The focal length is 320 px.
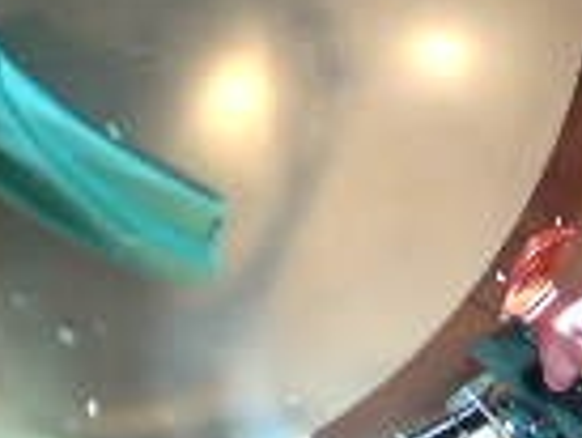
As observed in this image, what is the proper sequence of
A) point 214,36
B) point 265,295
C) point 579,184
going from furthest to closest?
point 579,184 > point 265,295 > point 214,36

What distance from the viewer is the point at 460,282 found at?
219mm

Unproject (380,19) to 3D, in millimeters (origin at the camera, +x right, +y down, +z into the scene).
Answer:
(32, -78, 105)

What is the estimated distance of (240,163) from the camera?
0.411 ft

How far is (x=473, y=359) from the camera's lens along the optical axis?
2.217 m

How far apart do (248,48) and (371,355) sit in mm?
217

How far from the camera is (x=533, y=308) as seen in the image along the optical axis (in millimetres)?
1107

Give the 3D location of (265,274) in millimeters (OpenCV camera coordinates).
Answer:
(-13, 27, 158)

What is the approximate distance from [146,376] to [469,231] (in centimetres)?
21.7

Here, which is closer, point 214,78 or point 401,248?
point 214,78

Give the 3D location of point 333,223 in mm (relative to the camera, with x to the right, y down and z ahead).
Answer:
(20, 2, 153)

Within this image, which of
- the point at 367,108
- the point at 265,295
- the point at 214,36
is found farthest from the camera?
the point at 265,295

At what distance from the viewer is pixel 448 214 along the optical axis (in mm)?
175

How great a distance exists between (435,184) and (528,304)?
138.0 cm

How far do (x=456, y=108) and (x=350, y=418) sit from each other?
7.942 ft

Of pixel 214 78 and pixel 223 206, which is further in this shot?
pixel 223 206

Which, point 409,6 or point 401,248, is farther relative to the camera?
point 401,248

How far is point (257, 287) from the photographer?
16.1cm

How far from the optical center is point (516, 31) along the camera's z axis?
120mm

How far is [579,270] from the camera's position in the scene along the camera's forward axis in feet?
6.797

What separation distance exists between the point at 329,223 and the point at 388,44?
8.5 centimetres

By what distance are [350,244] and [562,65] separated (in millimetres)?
184

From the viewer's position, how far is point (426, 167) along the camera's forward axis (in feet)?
0.497
